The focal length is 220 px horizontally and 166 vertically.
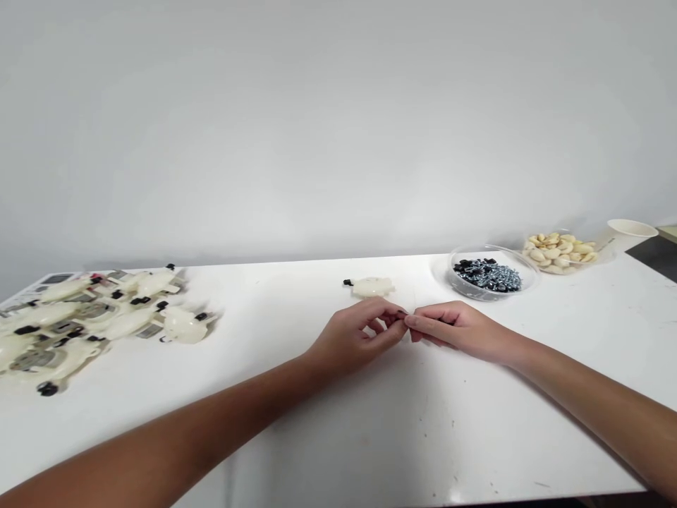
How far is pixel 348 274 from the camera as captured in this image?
1.417 feet

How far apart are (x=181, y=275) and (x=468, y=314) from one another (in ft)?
1.71

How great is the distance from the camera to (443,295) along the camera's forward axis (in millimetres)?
358

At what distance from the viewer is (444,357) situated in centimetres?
27.4

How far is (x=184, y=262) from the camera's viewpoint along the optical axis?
1.897 feet

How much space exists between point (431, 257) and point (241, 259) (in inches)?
16.80

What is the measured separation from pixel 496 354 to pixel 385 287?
0.562 ft

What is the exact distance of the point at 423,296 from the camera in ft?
1.19

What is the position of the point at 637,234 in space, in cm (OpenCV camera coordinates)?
(54.0, -4.7, 32.9)

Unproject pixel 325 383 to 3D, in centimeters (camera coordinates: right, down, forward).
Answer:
(-1.3, 19.0, 25.2)

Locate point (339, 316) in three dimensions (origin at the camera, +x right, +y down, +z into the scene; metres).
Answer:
(0.002, 0.098, 0.267)

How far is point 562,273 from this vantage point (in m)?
0.35

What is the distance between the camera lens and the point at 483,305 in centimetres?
32.5

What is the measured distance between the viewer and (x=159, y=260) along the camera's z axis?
1.954ft

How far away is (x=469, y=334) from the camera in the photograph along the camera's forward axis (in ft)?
0.74
